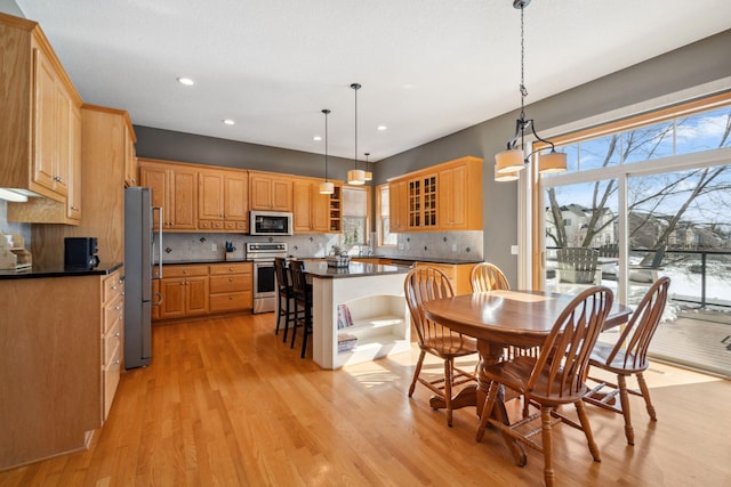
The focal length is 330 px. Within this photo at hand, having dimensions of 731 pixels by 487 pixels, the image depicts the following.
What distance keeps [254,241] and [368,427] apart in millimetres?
4403

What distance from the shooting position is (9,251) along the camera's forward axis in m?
2.08

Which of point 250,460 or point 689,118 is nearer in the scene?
point 250,460

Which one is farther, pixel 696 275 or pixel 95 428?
pixel 696 275

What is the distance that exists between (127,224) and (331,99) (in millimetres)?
2571

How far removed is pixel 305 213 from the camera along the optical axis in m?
6.08

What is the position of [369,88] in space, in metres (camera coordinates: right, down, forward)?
(0.04, -1.74, 3.70)

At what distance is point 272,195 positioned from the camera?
572 cm

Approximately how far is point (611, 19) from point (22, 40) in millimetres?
3858

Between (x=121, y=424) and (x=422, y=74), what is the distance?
3.82m

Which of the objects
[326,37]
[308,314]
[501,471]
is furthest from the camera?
[308,314]

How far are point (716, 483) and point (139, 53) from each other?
492 cm

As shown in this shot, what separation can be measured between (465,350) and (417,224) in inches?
140

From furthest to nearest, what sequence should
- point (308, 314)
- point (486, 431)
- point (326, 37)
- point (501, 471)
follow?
1. point (308, 314)
2. point (326, 37)
3. point (486, 431)
4. point (501, 471)

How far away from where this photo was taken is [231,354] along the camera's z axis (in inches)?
136

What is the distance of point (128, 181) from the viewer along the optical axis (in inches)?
128

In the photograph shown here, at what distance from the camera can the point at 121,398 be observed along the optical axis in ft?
8.12

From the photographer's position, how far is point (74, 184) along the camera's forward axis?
104 inches

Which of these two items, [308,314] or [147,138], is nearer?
[308,314]

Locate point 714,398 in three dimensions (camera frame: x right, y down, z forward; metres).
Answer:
(2.60, 1.16, 2.46)

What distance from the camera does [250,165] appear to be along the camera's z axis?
5863 millimetres

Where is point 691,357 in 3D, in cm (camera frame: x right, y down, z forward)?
(302, 106, 306)

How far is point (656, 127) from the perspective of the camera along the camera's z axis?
3.19 m
